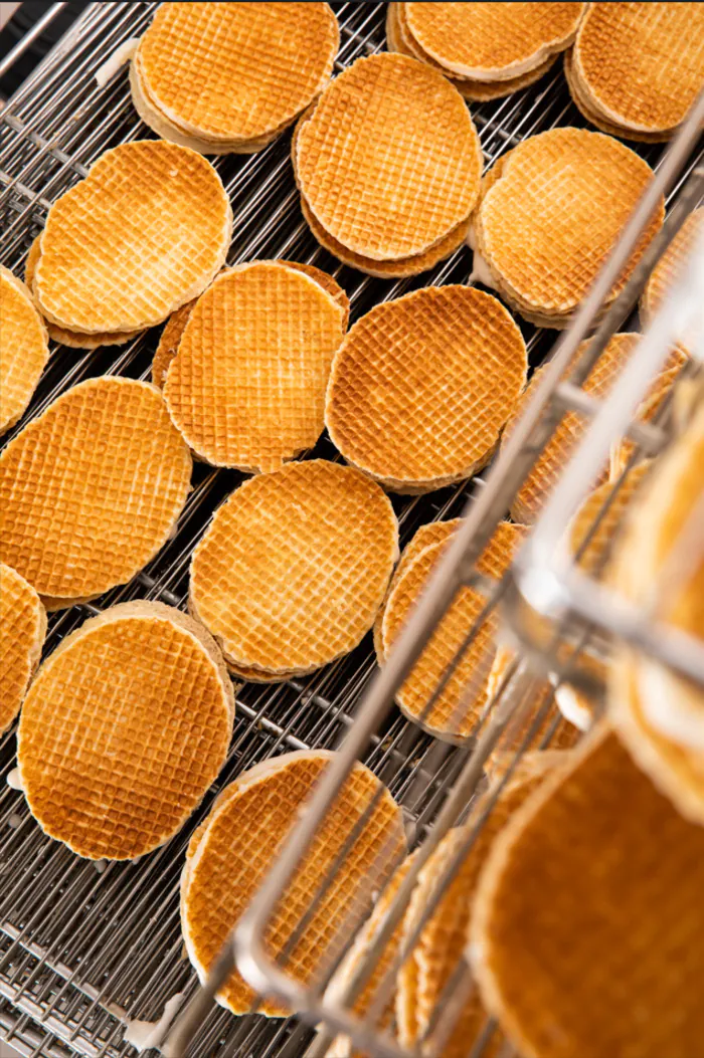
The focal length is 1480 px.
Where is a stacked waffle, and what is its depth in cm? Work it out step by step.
Pixel: (387, 167)
Opposite edges: (383, 55), (392, 275)
Apparent size = √((392 − 383)² + (275 − 55)²) = 220 px
Physical size ≈ 9.3 cm
Distance from the camera = focal length × physical size / apparent size = 1480 × 9.3 / 220 = 62.6 cm
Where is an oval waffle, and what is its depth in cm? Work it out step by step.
Pixel: (255, 852)
Opposite edges: (198, 975), (367, 770)
Apparent size = √((367 − 198)² + (975 − 770)²) = 266 px
Physical size ≈ 10.1 cm
Distance from the camera = focal length × physical size / apparent size = 1480 × 10.1 / 266 = 56.2 cm
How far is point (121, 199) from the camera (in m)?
0.615
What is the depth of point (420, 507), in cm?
63.4
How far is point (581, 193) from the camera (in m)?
0.622
